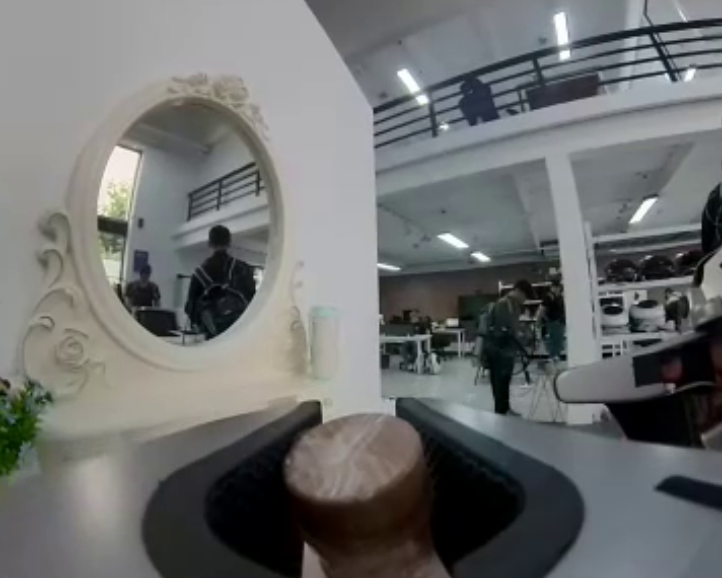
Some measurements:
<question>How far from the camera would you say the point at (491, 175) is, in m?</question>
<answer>2.810</answer>
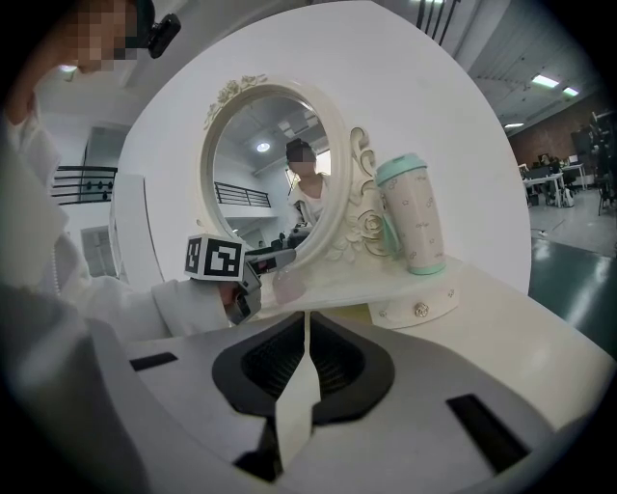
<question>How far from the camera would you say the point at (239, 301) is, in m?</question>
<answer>0.226</answer>
